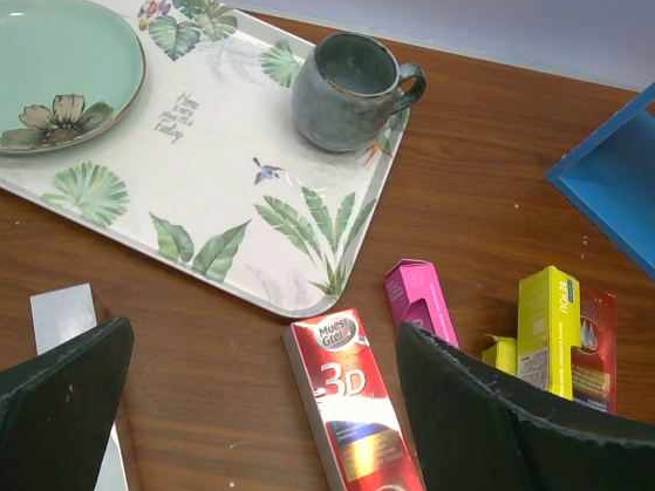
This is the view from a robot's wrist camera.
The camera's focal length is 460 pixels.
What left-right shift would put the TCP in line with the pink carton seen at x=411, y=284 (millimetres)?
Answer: 115 mm right
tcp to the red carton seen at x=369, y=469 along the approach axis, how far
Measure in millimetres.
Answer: Approximately 19 mm
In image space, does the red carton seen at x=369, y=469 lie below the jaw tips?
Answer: Yes
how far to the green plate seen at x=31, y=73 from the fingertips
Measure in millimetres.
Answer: Approximately 421 mm
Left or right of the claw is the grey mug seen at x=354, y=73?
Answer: Right
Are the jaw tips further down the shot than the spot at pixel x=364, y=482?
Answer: No
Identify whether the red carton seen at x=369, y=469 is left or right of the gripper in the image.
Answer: Right
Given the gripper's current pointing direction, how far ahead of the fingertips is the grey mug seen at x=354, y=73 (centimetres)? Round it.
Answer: Approximately 34 cm
